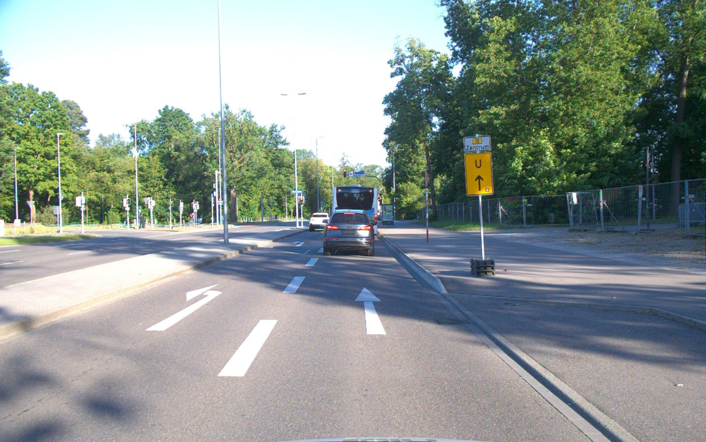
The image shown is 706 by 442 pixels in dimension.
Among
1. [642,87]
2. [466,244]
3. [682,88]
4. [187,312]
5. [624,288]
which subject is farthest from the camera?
[642,87]

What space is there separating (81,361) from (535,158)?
3925 centimetres

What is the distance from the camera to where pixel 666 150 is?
50.9m

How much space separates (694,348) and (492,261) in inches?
378

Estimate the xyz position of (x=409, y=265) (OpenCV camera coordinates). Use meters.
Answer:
(1.53, 1.38, 17.78)

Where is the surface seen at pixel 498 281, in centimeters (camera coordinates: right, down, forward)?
(286, 125, 1218)

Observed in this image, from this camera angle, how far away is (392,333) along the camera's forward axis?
304 inches

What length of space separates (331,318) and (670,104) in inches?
1980

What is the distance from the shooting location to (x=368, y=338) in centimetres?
740

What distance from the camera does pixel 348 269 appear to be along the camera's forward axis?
646 inches

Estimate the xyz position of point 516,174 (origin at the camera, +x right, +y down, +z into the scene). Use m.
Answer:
(11.24, -2.89, 42.24)

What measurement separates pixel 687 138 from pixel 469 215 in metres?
18.5

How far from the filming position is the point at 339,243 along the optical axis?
2105 cm

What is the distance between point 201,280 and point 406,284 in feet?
15.1

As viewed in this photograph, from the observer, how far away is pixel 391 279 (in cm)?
1416

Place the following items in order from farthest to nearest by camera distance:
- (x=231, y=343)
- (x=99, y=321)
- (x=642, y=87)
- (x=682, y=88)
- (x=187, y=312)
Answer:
1. (x=642, y=87)
2. (x=682, y=88)
3. (x=187, y=312)
4. (x=99, y=321)
5. (x=231, y=343)

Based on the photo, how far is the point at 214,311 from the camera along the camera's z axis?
939 centimetres

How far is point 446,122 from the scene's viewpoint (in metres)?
68.4

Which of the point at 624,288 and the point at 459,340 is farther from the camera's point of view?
the point at 624,288

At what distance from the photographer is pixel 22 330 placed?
756cm

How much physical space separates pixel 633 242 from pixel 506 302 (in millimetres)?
11740

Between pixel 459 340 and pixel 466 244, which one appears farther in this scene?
pixel 466 244

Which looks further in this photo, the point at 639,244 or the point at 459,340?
the point at 639,244
